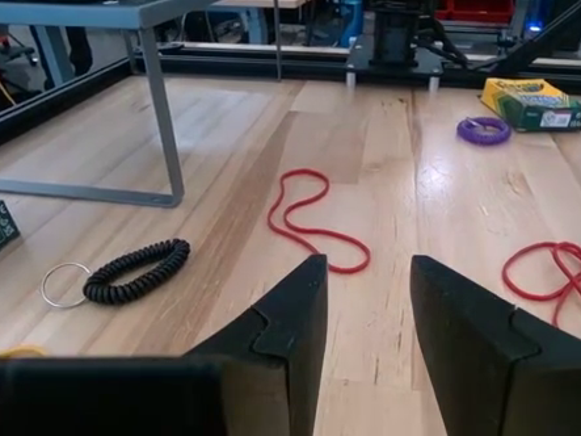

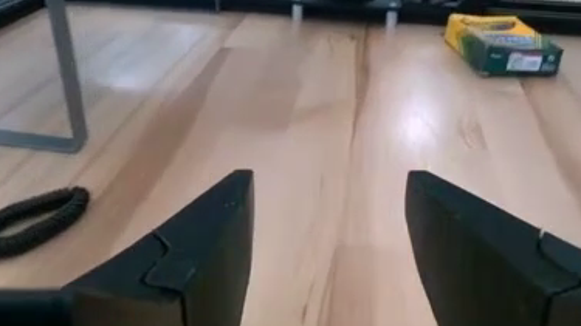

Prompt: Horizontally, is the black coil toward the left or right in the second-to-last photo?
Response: Left.

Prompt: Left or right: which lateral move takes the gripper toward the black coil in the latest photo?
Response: Left.

